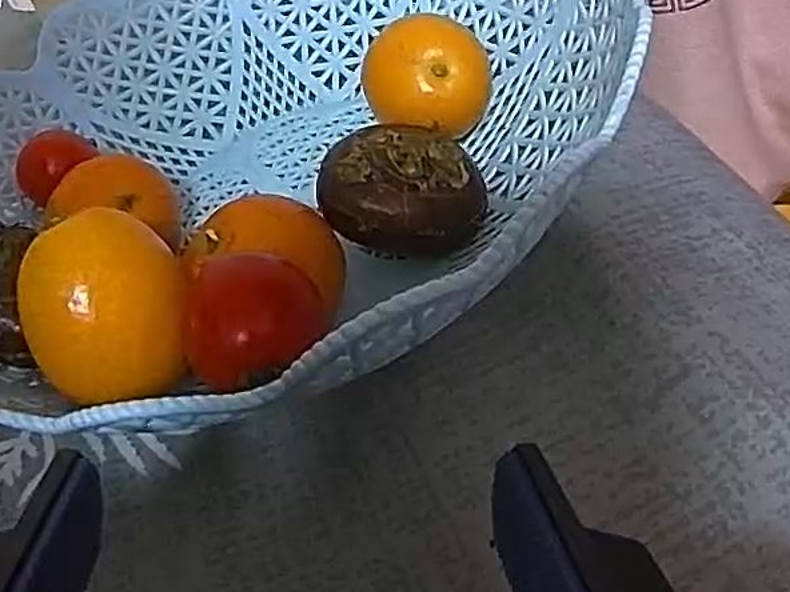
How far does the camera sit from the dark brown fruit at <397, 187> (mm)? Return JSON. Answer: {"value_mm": 190}
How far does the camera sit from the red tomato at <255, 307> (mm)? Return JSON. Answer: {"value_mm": 155}
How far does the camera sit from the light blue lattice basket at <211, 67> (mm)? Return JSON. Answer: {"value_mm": 290}
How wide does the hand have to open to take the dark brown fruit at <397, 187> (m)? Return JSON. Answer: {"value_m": 0.040}
